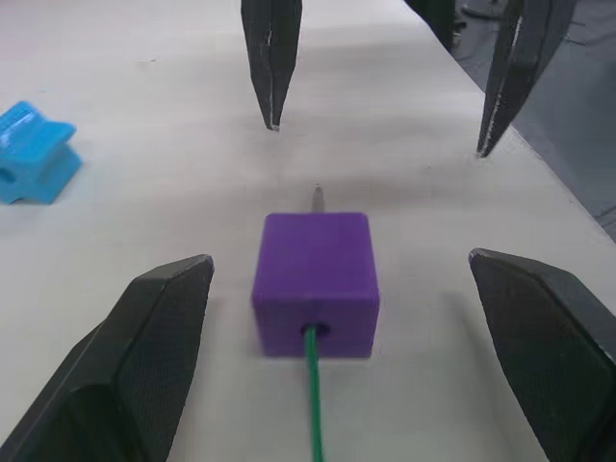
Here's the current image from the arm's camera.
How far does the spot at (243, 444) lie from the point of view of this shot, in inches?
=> 3.4 inches.
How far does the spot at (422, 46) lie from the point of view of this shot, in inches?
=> 10.4 inches.
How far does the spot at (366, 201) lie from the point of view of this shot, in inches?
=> 5.7 inches.
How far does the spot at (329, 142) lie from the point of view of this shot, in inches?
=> 7.0 inches.
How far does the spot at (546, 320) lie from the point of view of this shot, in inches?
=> 2.7 inches.
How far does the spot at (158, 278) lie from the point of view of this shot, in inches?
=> 3.0 inches.
